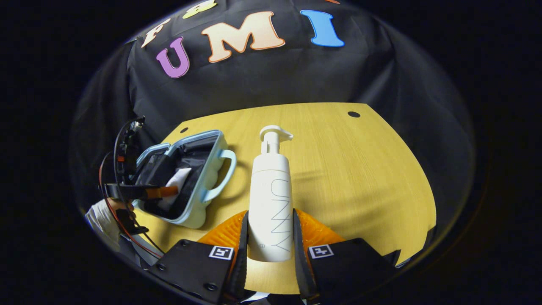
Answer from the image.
Estimate how far from the lens the yellow wooden table near (360, 178) is.
A) 0.286m
B) 0.460m
A
Which is closer: the white pump bottle near (271, 190), the tube near (178, 180)?
A) the tube
B) the white pump bottle
B
Depth to the surface at (231, 75), please.
A) 0.563m
B) 1.142m
A
